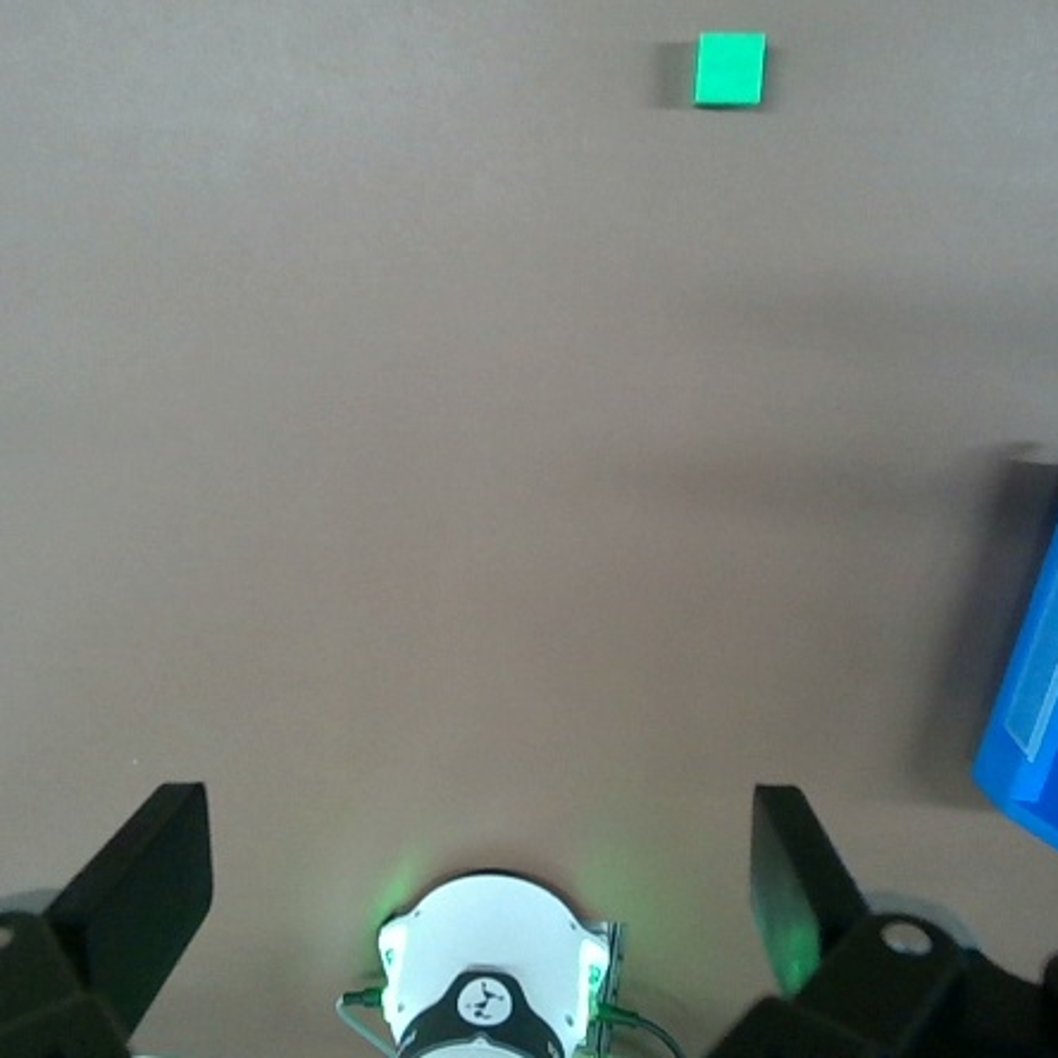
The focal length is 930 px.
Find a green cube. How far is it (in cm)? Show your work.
Pixel: (732, 58)
Edges: (696, 70), (763, 70)
Apparent span = 763 - 696 = 67 px
Actual span ~ 3.6 cm
Distance = focal length * actual span / apparent span = 930 * 3.6 / 67 = 50.0 cm
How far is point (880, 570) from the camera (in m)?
0.633
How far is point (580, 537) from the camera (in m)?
0.638
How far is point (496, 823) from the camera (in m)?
0.721
